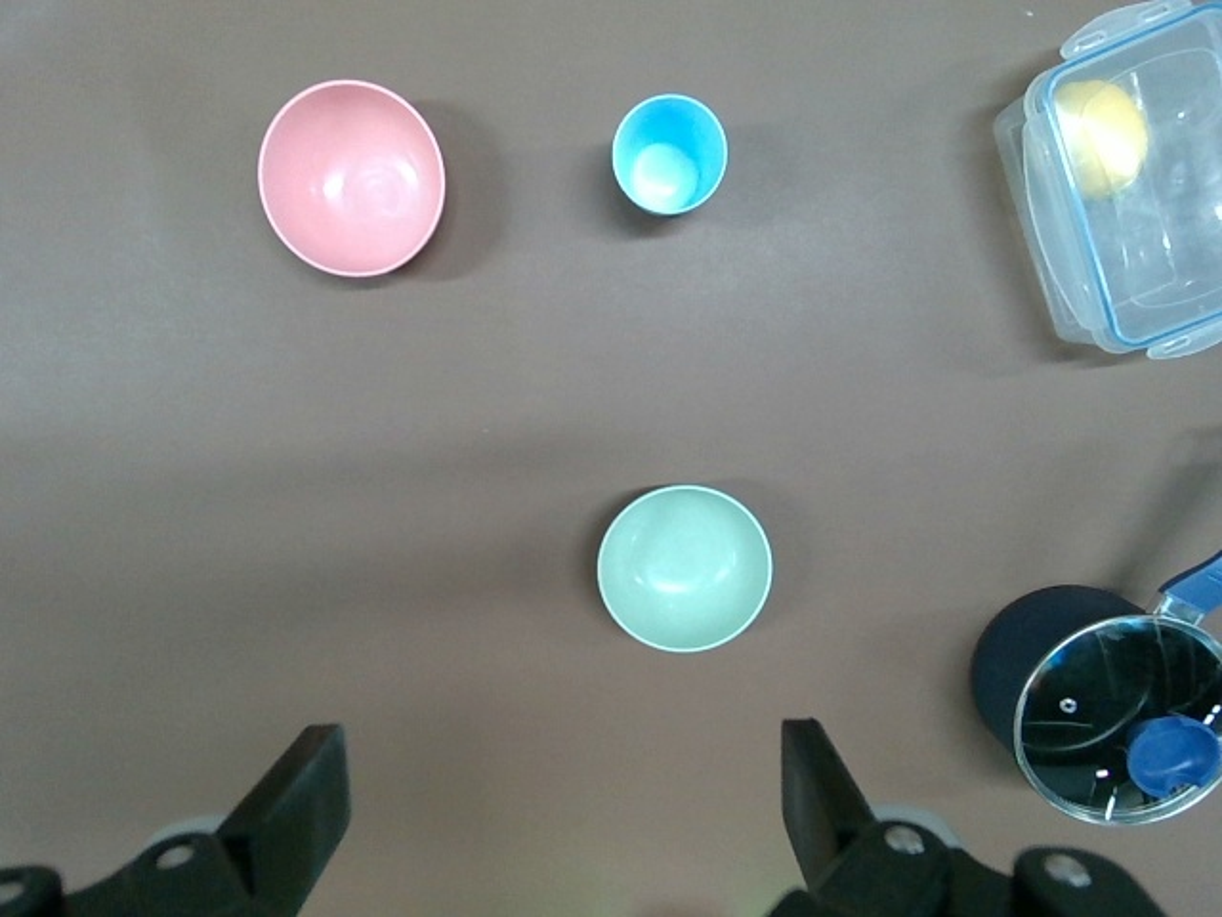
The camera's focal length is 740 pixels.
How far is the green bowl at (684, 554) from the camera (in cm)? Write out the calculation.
Real size ≈ 13.6 cm
Edge pixels: (624, 629), (745, 508)
Apparent size = √((745 - 624)² + (629 - 508)²) = 171 px
Depth = focal length × real size / apparent size = 740 × 13.6 / 171 = 58.9 cm
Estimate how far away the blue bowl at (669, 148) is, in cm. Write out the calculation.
Real size ≈ 8.6 cm
Edge pixels: (670, 94), (670, 214)
Apparent size = 214 - 94 = 120 px
Depth = focal length × real size / apparent size = 740 × 8.6 / 120 = 53.0 cm
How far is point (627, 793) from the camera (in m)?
0.663
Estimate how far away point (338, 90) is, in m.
0.532
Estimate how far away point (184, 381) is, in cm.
60.8
